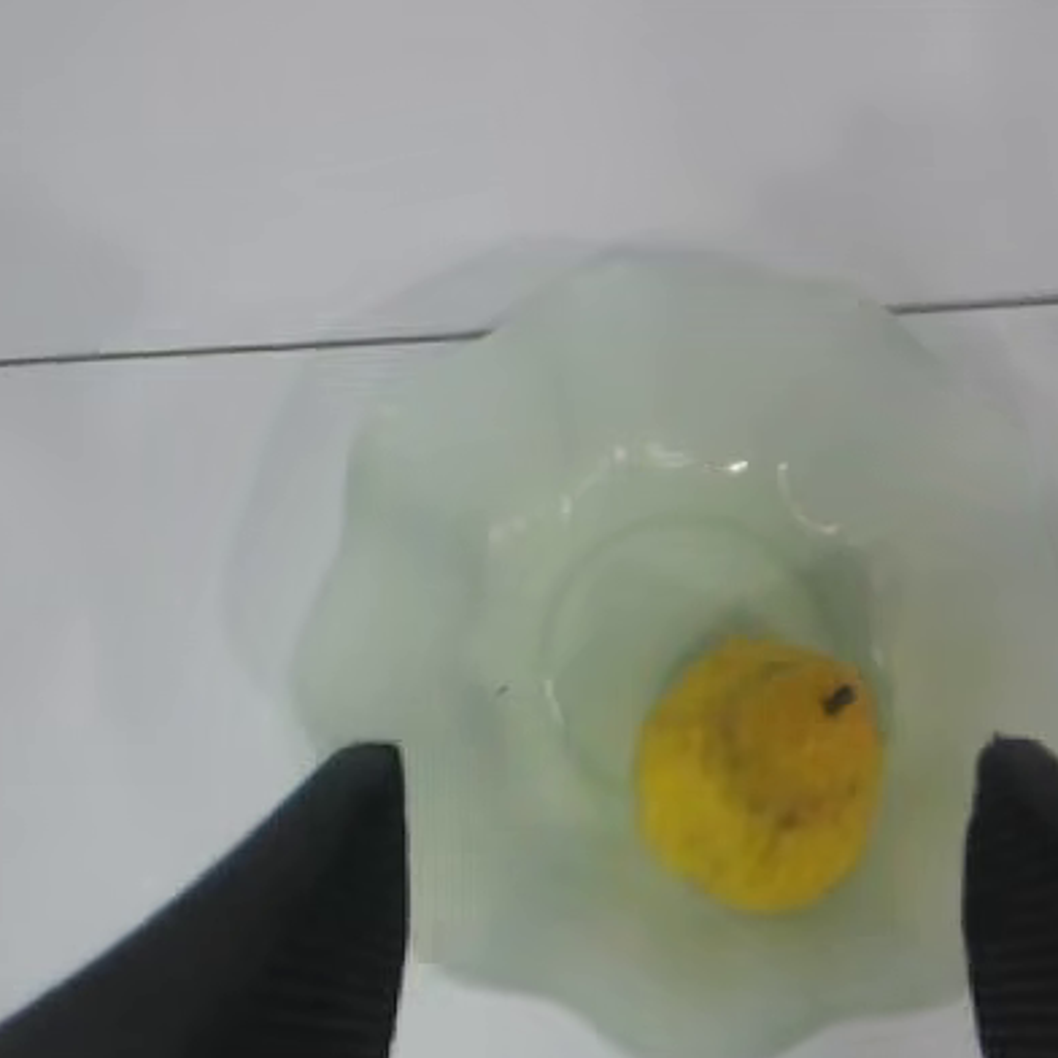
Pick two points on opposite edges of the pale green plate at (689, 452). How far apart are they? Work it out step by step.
Physical size ≈ 21.9 cm
Edges: (531, 993), (873, 307)
Size in pixels = √((873 − 531)² + (993 − 307)²) = 767 px
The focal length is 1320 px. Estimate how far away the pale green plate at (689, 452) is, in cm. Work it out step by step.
Distance from the camera = focal length × physical size ÷ size in pixels = 1320 × 21.9 ÷ 767 = 37.7 cm
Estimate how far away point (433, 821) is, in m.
0.355
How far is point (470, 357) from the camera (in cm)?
36.8
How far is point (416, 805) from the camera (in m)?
0.351
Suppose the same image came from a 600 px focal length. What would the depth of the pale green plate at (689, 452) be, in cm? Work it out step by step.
Distance from the camera = focal length × physical size ÷ size in pixels = 600 × 21.9 ÷ 767 = 17.1 cm
